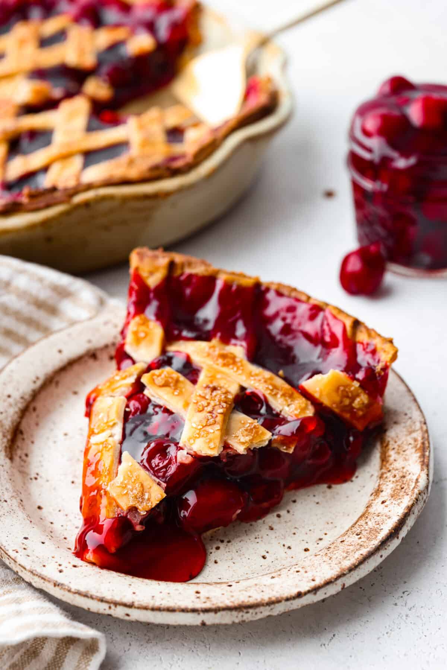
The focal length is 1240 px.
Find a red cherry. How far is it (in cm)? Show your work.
Pixel: (210, 505)
Edges: (180, 517), (243, 493)
Size in the image = √((243 − 180)² + (517 − 493)²) = 67 px
Actual size ≈ 2.5 cm
Depth = focal length × actual size ÷ size in the image = 1240 × 2.5 ÷ 67 = 46.3 cm
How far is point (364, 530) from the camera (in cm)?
44.8
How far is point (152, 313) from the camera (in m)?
0.518
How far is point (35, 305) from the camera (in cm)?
58.0
